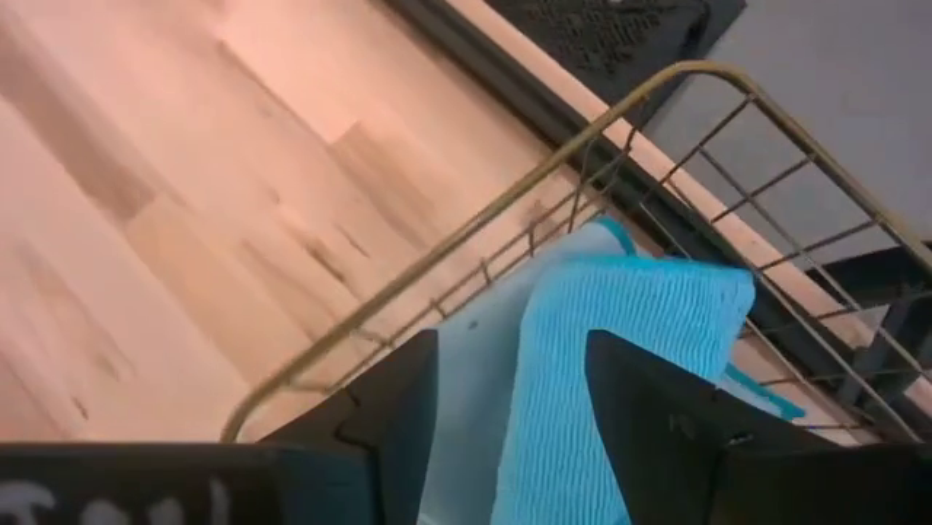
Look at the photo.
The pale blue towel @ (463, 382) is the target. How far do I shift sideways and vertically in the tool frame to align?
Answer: Left 1.3 centimetres and down 5.6 centimetres.
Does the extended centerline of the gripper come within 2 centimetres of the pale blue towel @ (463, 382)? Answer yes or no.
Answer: No.
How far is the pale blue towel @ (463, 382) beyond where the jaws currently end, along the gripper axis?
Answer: 6.6 centimetres.
